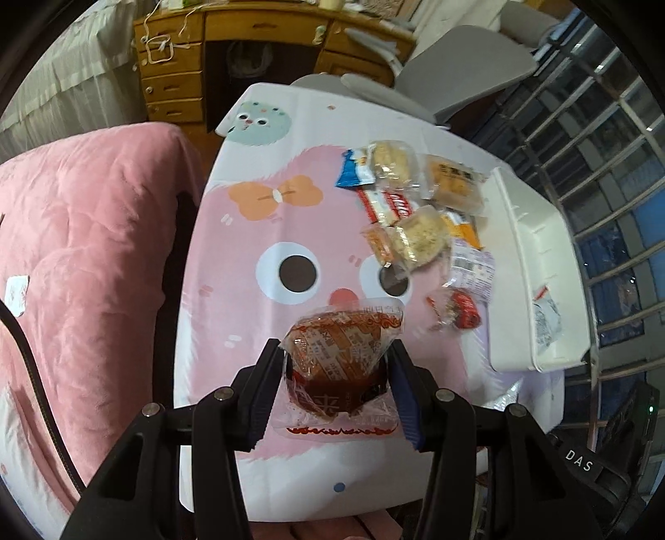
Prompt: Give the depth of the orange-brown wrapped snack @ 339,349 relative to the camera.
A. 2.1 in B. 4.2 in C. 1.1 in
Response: B

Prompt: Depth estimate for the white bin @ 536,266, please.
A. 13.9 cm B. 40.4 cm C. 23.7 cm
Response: B

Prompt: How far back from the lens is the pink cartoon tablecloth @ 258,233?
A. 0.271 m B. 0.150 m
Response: A

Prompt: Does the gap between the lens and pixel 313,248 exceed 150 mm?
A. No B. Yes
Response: B

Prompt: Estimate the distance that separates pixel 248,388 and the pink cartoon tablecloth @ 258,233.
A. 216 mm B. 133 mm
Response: A

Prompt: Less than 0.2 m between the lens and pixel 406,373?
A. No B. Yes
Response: B

